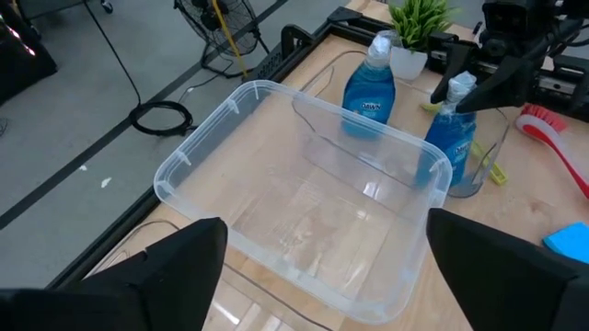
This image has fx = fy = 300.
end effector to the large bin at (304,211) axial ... 28.3 centimeters.
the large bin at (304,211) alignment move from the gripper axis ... Left: 0.1 centimeters / down: 14.9 centimeters.
